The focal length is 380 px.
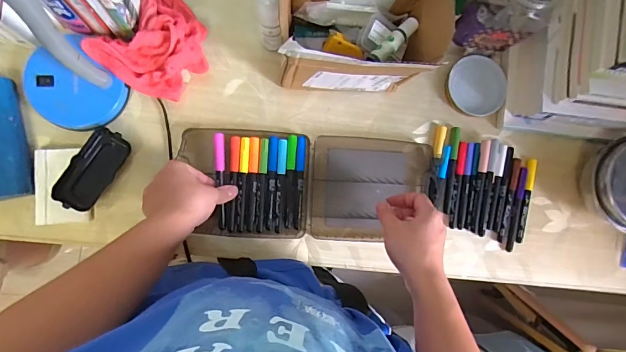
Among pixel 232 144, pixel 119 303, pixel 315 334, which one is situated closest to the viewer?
pixel 315 334

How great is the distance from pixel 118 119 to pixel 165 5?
169mm

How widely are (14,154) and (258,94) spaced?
0.32m

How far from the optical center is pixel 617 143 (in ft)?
1.82

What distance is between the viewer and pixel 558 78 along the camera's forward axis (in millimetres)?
537

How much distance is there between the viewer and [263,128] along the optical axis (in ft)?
1.79

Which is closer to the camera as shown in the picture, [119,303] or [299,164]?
[119,303]

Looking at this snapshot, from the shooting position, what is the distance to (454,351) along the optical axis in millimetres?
357

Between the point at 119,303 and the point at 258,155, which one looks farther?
the point at 258,155

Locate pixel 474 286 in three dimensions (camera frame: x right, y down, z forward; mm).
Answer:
(502, 347, 1181)

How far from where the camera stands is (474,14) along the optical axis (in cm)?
50.9

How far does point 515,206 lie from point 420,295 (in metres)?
0.29

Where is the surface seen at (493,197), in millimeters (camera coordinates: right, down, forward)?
(276, 33, 583)

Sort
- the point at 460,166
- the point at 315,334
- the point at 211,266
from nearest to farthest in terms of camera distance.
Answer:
the point at 315,334, the point at 211,266, the point at 460,166

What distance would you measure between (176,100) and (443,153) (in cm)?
39.9

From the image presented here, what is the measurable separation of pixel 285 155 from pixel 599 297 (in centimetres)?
109.5

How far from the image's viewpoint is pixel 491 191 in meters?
0.58

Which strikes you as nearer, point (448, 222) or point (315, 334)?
point (315, 334)

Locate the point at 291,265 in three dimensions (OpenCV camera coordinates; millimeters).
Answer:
(-29, 120, 498)

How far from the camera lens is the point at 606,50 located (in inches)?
19.13

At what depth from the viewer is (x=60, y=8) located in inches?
17.63

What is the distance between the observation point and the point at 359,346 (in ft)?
1.00

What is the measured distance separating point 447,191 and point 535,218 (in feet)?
0.49
